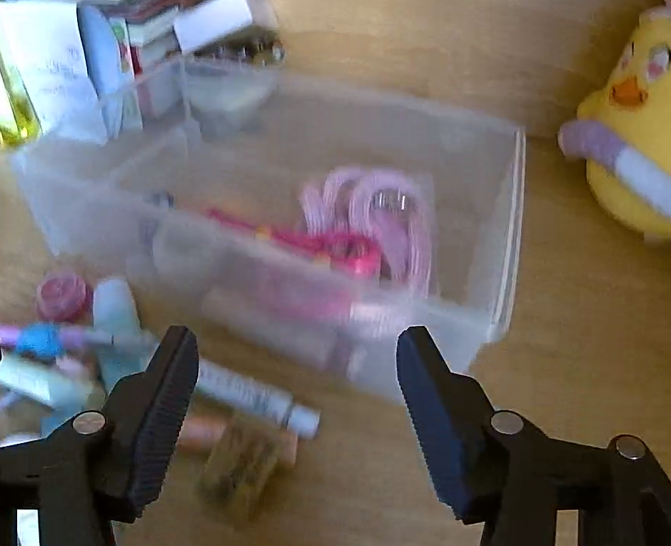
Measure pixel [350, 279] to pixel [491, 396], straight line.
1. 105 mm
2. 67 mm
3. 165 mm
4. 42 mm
1.
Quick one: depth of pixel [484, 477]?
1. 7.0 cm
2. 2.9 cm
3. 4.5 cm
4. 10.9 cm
1.
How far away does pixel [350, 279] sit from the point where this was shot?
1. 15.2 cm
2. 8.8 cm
1.
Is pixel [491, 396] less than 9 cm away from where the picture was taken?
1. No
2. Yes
1.
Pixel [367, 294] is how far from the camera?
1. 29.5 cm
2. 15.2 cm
2.
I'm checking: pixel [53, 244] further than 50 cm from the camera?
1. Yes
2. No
2.
